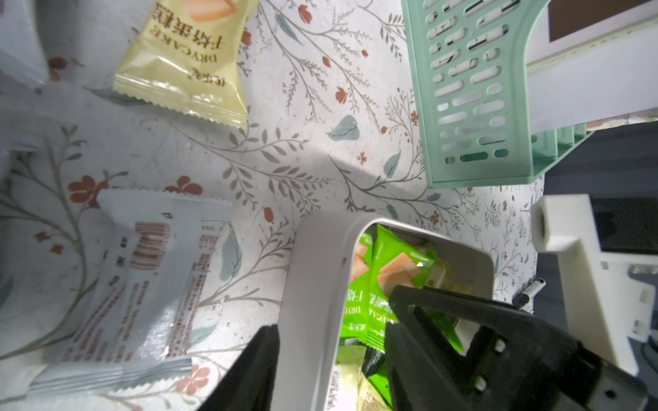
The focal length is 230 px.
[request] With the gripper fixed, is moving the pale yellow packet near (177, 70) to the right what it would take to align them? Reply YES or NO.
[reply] YES.
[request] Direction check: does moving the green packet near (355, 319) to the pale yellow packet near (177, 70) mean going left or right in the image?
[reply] Left.
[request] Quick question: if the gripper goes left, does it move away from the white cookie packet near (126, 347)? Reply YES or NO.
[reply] NO.
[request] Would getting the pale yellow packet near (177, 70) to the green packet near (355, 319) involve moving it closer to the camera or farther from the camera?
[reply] Farther.
